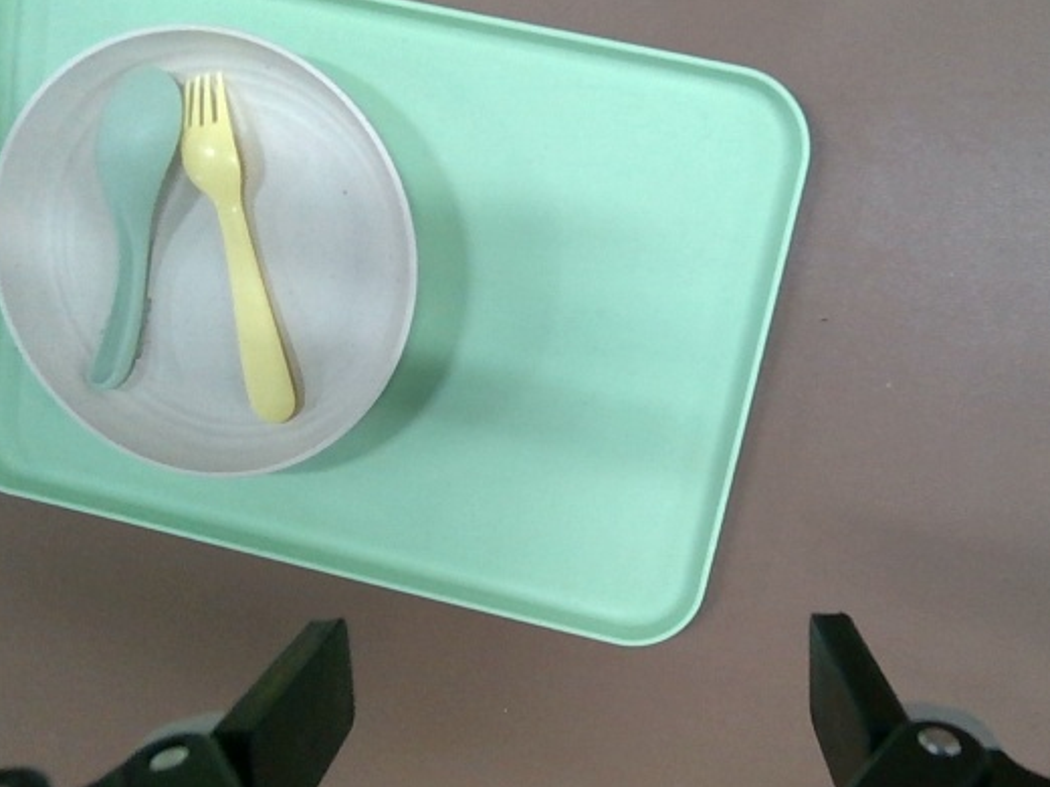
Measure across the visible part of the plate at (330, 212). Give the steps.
True size ≈ 19.6 cm
Edges: (185, 26), (219, 473)
Size in pixels = sqrt((219 - 185)^2 + (473 - 26)^2) = 448 px
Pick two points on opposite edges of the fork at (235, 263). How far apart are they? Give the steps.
True size ≈ 15.6 cm
Edges: (193, 79), (272, 421)
Size in pixels = sqrt((272 - 193)^2 + (421 - 79)^2) = 351 px
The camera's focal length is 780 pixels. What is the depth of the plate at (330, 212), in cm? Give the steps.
Distance = focal length * true size / size in pixels = 780 * 19.6 / 448 = 34.1 cm
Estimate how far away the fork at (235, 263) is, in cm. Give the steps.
Distance = focal length * true size / size in pixels = 780 * 15.6 / 351 = 34.7 cm
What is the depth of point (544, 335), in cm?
35.5
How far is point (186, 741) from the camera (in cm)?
10.8
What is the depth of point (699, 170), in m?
0.34
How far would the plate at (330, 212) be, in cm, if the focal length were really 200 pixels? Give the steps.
Distance = focal length * true size / size in pixels = 200 * 19.6 / 448 = 8.8 cm
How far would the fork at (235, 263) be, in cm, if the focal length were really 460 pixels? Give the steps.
Distance = focal length * true size / size in pixels = 460 * 15.6 / 351 = 20.4 cm
